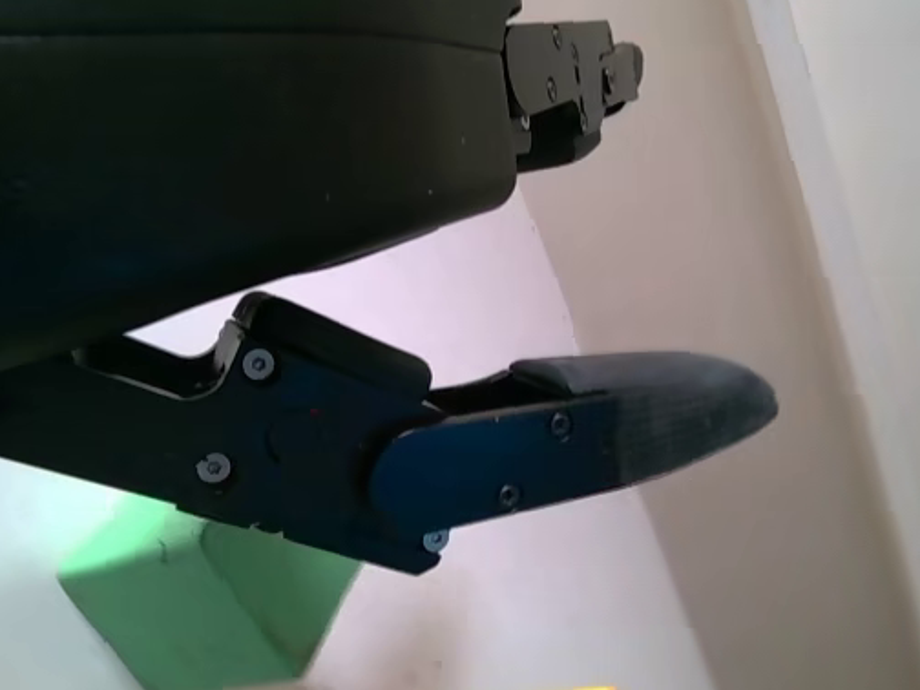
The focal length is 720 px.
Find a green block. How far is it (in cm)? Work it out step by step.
Location: (207, 606)
Endpoints: (61, 571), (317, 646)
Apparent span = √((317 − 61)² + (646 − 571)²) = 267 px
Actual span ≈ 6.3 cm
Distance = focal length × actual span / apparent span = 720 × 6.3 / 267 = 17.0 cm
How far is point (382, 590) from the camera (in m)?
0.290
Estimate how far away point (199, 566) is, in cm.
15.5
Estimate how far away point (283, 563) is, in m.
0.171
